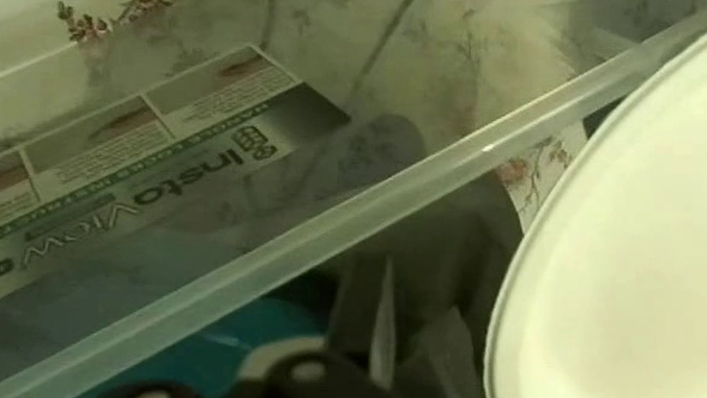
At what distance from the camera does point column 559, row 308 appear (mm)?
That's 338 mm.
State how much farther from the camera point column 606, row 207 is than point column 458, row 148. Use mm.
Point column 606, row 207 is farther by 51 mm.
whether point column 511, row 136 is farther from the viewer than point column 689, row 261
No
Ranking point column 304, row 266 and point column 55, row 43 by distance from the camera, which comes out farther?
Point column 55, row 43.
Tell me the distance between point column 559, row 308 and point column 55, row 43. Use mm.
My estimate is 285 mm.
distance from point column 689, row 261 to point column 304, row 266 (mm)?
Just about 186 mm.
